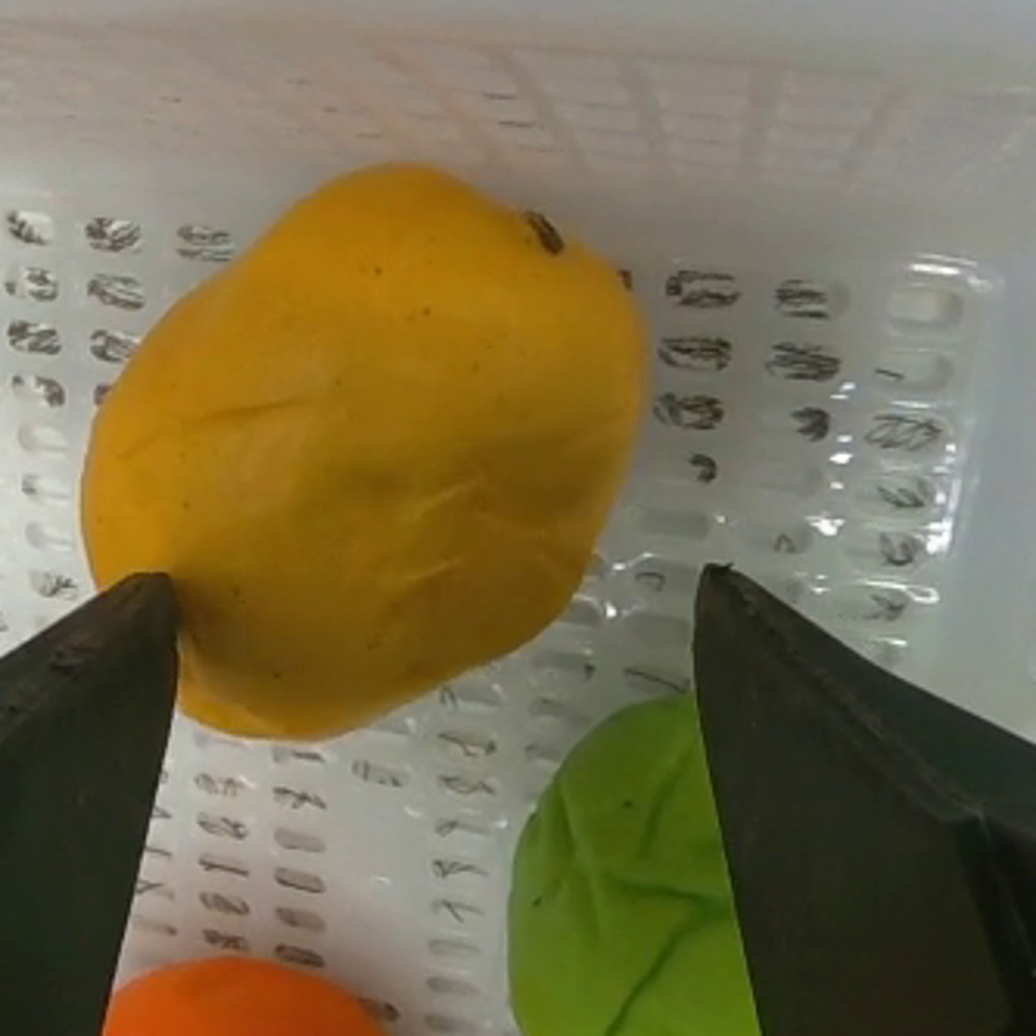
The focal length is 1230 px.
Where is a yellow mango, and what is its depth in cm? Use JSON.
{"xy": [368, 446], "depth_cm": 13.5}
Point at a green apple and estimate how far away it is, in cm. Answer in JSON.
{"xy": [648, 959], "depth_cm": 15.1}
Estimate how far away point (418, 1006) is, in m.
0.240
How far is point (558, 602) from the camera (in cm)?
15.3
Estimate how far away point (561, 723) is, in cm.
21.2
